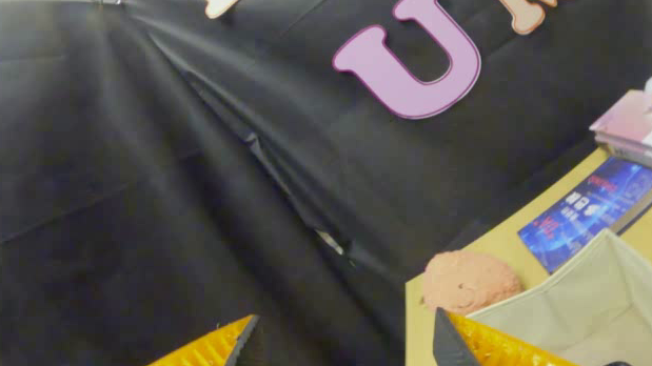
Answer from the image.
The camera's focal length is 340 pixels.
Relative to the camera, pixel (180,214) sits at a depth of 65 centimetres.
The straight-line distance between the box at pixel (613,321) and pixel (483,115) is 62 centimetres.
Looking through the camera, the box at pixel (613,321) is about 27 centimetres away.
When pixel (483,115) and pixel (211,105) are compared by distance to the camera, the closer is pixel (483,115).
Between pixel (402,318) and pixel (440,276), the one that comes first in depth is pixel (440,276).
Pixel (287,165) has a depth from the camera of 91 centimetres.
